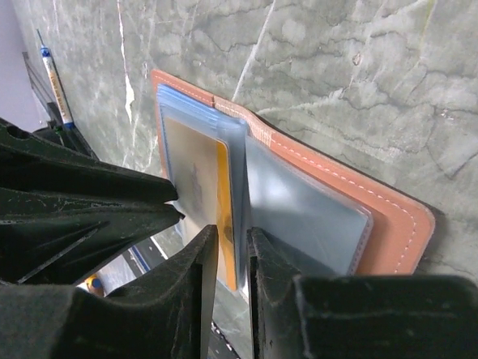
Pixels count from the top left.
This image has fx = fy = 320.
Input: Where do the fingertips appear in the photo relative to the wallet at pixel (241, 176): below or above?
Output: below
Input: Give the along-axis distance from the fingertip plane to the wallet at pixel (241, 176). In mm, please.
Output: 14 millimetres
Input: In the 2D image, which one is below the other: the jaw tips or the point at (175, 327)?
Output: the point at (175, 327)
